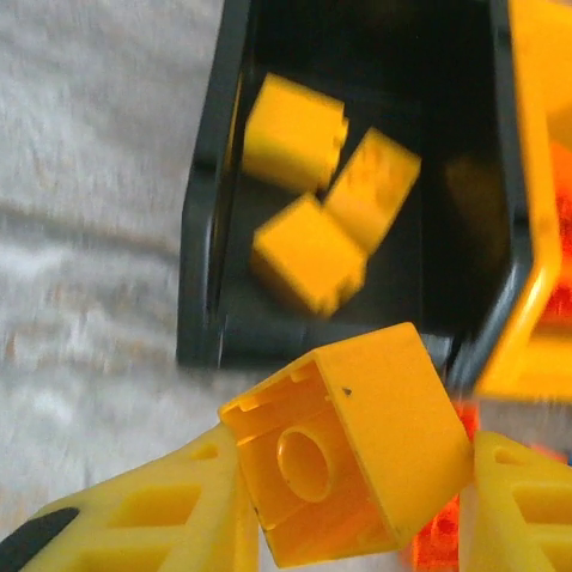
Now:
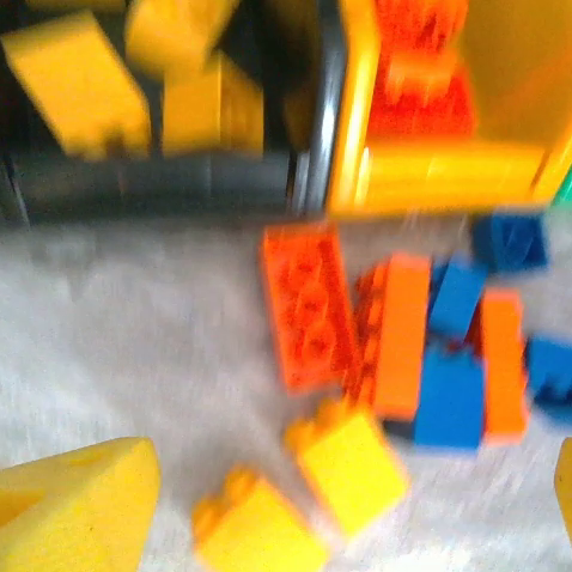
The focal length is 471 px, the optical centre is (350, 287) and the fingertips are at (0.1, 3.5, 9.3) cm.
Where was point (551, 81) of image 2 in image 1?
out of view
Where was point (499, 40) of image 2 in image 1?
out of view
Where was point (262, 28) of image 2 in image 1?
[431, 209]
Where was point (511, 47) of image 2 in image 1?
out of view
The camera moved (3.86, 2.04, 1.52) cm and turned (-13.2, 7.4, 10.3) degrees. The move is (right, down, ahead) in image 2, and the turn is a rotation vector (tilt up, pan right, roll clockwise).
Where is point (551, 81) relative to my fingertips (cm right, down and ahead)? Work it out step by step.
Same point in image 1: out of view, so can't triangulate
Depth by eye: about 21.7 cm
Right of the camera: about 9.4 cm
Down from the camera: about -9.6 cm
From the fingertips = (right, down, depth) - fingertips = (9.4, -9.6, 21.7) - (0.1, 3.5, 9.3) = (9.3, -13.1, 12.4) cm
Would the fingertips close on that exact spot? no
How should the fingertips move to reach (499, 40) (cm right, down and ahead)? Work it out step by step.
Same point in image 1: out of view, so can't triangulate
Depth by eye: about 24.5 cm
Right of the camera: about 7.9 cm
Down from the camera: about -13.0 cm
From the fingertips = (right, down, depth) - fingertips = (7.9, -13.0, 24.5) - (0.1, 3.5, 9.3) = (7.8, -16.5, 15.2) cm
Would the fingertips close on that exact spot? no
